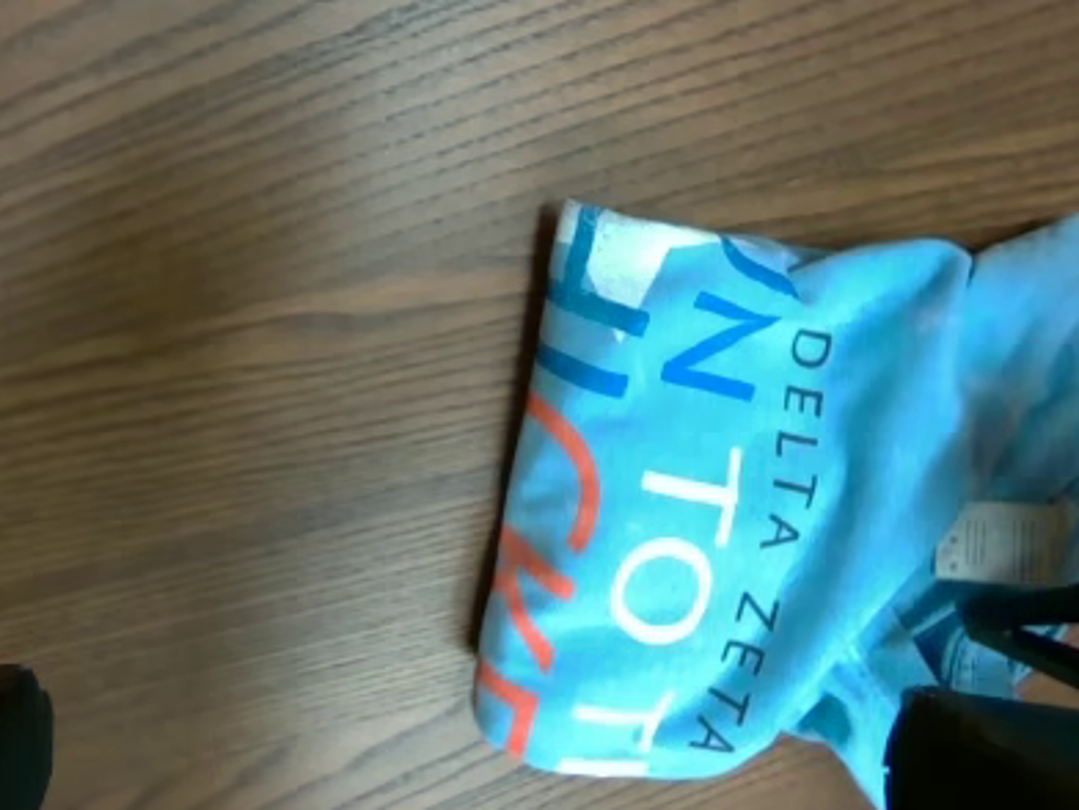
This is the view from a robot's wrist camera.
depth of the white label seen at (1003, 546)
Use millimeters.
Around 312 mm.
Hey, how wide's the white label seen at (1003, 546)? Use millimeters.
My estimate is 28 mm.
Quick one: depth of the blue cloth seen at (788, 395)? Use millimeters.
It's roughly 298 mm from the lens.
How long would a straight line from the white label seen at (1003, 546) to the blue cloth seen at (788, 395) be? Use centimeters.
approx 9.8 cm
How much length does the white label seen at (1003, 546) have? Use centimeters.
Roughly 4.6 cm at its longest.
